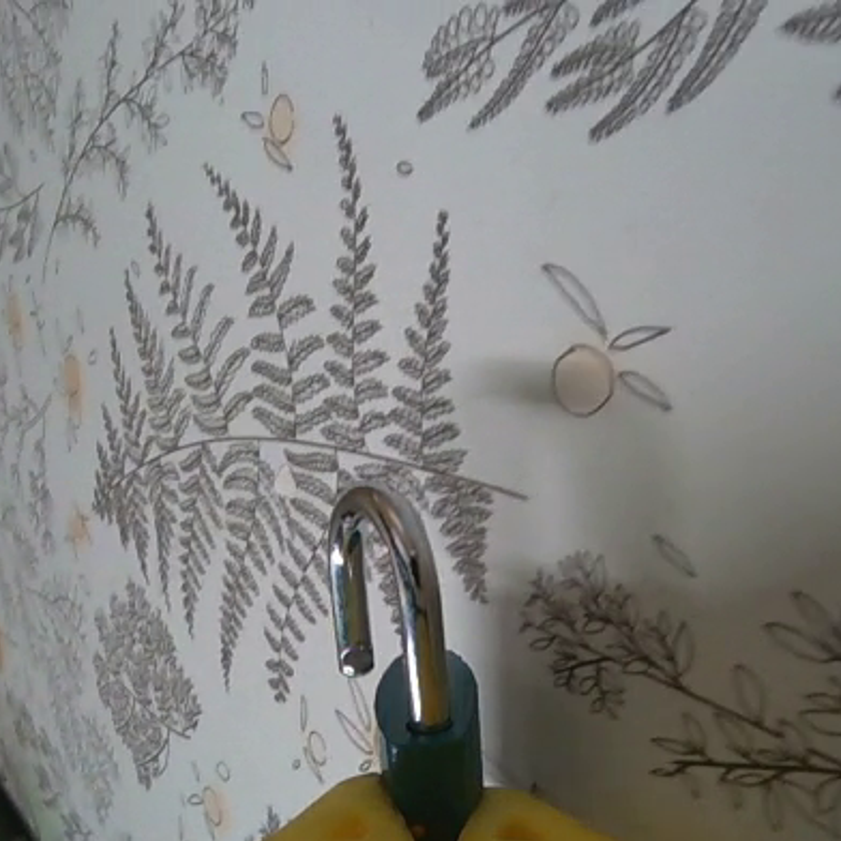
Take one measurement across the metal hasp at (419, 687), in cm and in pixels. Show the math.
Physical size ~ 1.1 cm
Edges: (377, 702), (470, 671)
Size in the image = sqrt((470 - 377)**2 + (702 - 671)**2) = 98 px
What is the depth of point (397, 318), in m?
0.115
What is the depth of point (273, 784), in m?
0.164
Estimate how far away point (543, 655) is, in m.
0.101
